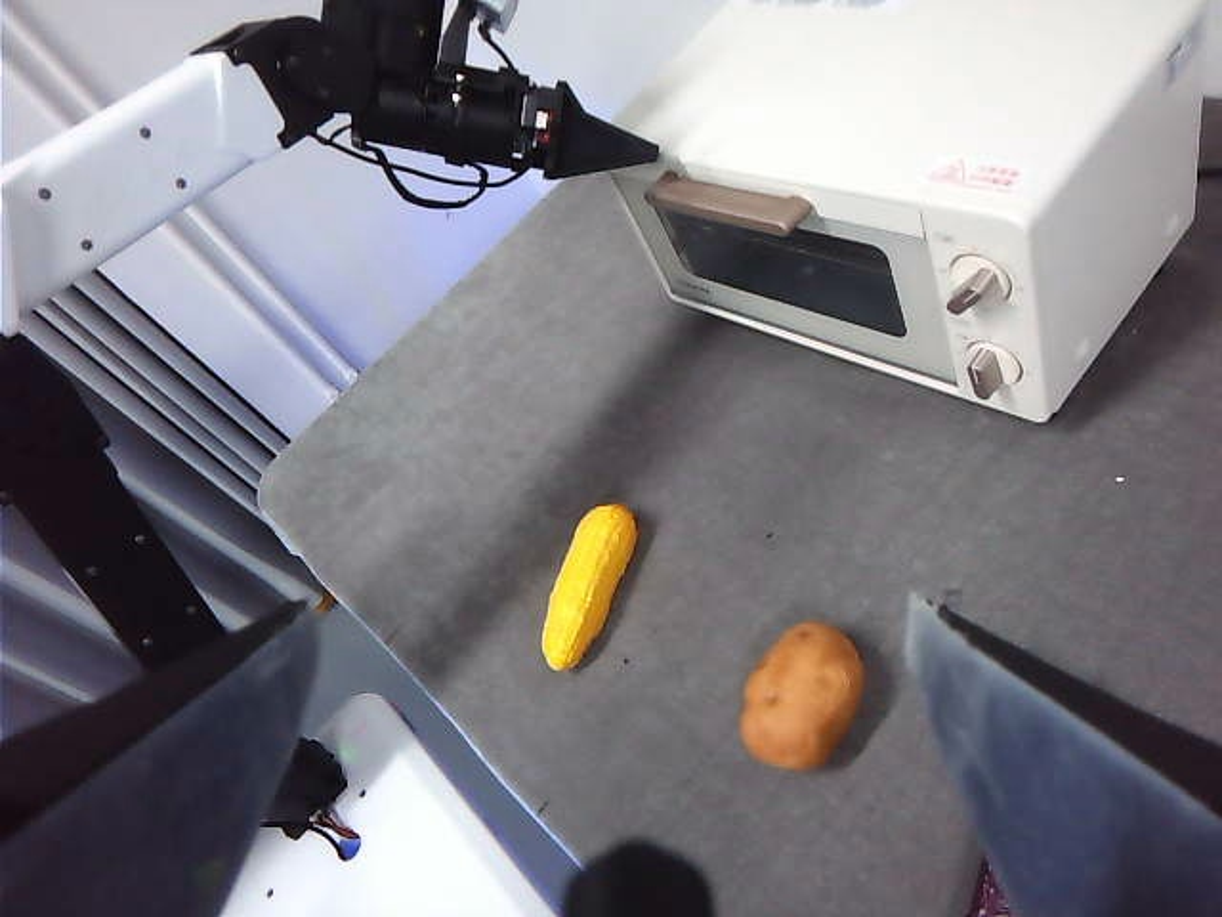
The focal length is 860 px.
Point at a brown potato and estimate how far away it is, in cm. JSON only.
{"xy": [804, 688], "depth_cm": 50.2}
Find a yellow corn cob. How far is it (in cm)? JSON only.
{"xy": [604, 539], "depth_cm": 64.9}
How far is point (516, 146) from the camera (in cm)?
58.4
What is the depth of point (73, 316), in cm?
133.2
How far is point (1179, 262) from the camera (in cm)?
63.0
